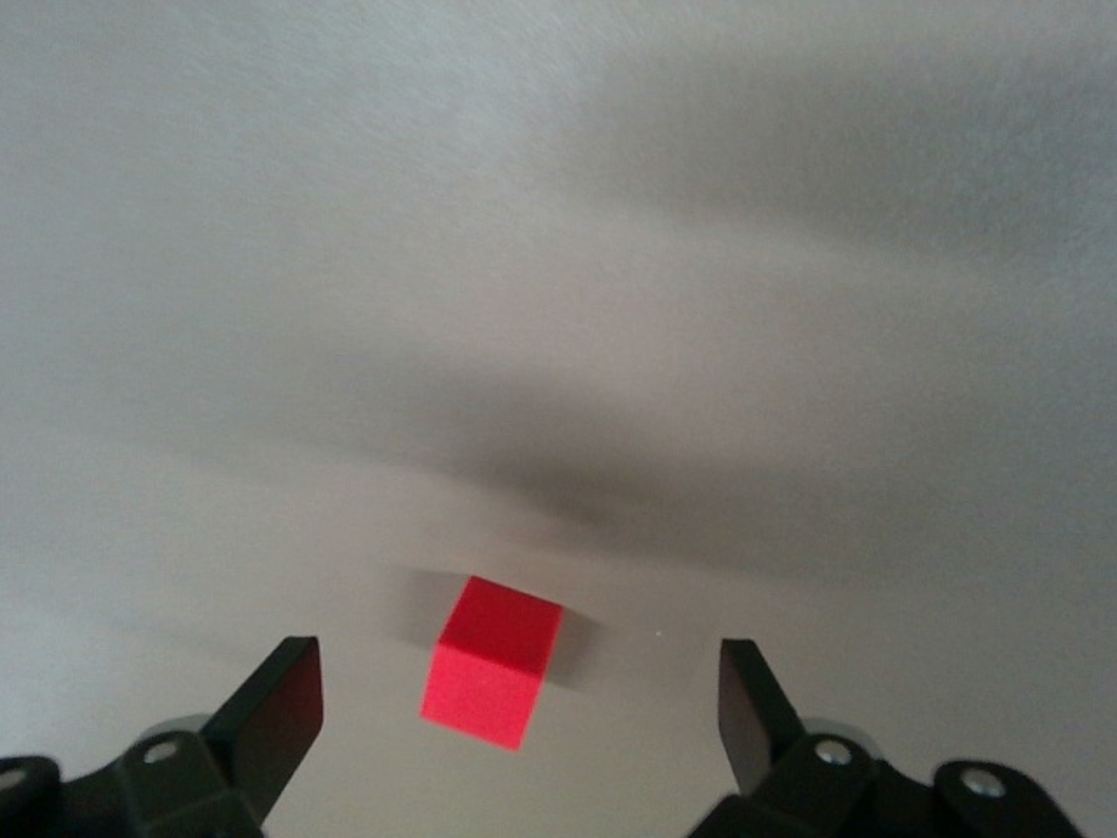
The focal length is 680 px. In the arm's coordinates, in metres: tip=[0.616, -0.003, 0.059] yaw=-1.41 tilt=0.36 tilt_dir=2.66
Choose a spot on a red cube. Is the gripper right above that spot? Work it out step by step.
Red cube: pixel (494, 646)
Spot straight below the gripper: (568, 560)
Gap right in the picture ≈ -0.018 m
Gap up in the picture ≈ -0.020 m
Picture right, in the arm's axes = (cos(yaw), sin(yaw)) = (cos(-1.41), sin(-1.41)) = (0.160, -0.987)
Picture up, in the arm's axes = (-sin(yaw), cos(yaw)) = (0.987, 0.160)
Move = gap right × picture right + gap up × picture up = -0.018 × (0.160, -0.987) + (-0.020) × (0.987, 0.160) = (-0.023, 0.015) m
New position = tip + move = (0.616, -0.003) + (-0.023, 0.015) = (0.593, 0.012) m
Length of the move = √((-0.023)² + 0.015²) = 0.027 m
Lined up (within 0.02 m)? 0.027 ≥ 0.02, so no
